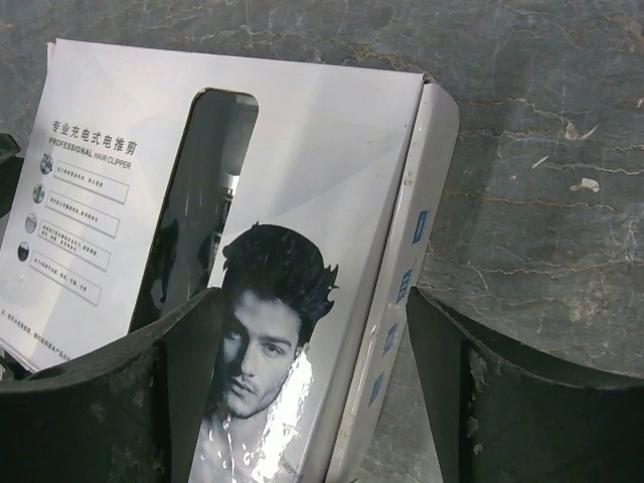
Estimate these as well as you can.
How far into the scene is pixel (413, 227), counting from the camera? A rough figure will do. Reply in plain English.
The camera is 7 inches from pixel (413, 227).
What distance separates pixel (593, 372) from the camera? A rough figure will do. Reply in plain English.
The depth is 3 inches.
Find the difference in distance from the camera, pixel (38, 90) versus pixel (532, 231). A rough figure will do. Reply in plain English.
It's 8 inches farther away.
How far is pixel (235, 345) from where the picture was taken? A rough figure will do. Reply in plain English.
Depth: 7 inches.
How far is pixel (634, 213) from where the picture was taken? A rough figure will do. Reply in plain English.
It's 7 inches away.
For the log: distance between pixel (38, 90) and pixel (532, 231)? A rough figure will do. Reply in plain English.
18 inches or so.
